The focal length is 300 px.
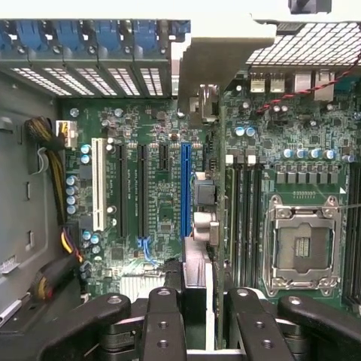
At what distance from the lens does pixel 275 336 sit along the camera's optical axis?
3.11 inches

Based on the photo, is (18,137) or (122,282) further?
(122,282)

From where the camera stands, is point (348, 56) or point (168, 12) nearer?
point (168, 12)

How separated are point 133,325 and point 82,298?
0.215 meters

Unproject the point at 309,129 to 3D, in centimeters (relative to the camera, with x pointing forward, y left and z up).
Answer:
(28.3, -12.4, 4.9)

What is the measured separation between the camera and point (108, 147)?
0.273m

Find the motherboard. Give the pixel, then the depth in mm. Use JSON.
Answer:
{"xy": [316, 135], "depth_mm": 284}

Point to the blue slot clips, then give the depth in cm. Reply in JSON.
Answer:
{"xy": [59, 33], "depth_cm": 15.5}

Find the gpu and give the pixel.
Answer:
(199, 189)

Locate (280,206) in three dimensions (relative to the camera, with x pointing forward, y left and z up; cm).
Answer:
(28.7, -9.7, -2.5)

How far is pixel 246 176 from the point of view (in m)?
0.280

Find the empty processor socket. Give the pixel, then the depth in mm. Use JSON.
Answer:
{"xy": [302, 244], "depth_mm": 289}

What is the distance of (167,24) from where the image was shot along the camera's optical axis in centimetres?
15.5

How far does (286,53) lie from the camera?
21.1 centimetres

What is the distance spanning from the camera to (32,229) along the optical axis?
0.233 m

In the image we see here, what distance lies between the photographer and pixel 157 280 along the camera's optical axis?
0.288 metres

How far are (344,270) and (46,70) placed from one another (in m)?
0.314

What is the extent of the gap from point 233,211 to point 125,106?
0.143 m

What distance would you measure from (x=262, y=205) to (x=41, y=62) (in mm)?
219

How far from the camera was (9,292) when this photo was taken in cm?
19.8

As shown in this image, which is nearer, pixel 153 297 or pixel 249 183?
pixel 153 297
